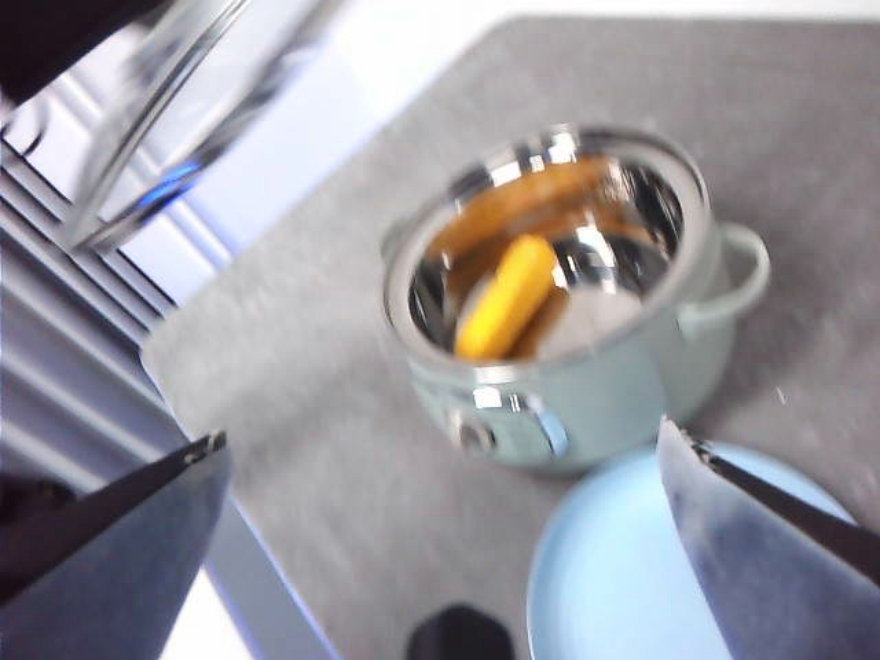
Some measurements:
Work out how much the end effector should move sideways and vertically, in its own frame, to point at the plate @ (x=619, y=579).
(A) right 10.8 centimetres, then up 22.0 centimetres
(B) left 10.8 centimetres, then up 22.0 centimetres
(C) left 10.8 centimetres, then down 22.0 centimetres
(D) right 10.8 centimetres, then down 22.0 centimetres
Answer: D
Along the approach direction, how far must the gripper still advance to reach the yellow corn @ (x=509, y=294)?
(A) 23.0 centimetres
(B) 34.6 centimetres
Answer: B
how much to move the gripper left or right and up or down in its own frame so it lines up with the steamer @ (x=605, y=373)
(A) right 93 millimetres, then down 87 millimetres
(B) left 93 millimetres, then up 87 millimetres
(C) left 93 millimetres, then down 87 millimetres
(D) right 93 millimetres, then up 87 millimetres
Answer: A
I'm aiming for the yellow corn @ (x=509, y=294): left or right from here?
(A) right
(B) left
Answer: A
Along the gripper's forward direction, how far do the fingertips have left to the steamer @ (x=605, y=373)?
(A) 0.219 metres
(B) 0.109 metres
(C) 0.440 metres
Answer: A
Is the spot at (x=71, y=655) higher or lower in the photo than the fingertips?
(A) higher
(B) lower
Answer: B
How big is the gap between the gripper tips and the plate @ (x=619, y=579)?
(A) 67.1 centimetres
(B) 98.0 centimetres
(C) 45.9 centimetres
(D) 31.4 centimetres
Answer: D
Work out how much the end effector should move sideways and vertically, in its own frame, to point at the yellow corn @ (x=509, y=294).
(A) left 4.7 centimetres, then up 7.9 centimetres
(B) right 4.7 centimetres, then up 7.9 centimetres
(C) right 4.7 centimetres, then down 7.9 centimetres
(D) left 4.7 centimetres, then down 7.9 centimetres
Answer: C
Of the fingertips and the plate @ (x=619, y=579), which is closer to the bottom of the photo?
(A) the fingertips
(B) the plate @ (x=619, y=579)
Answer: B
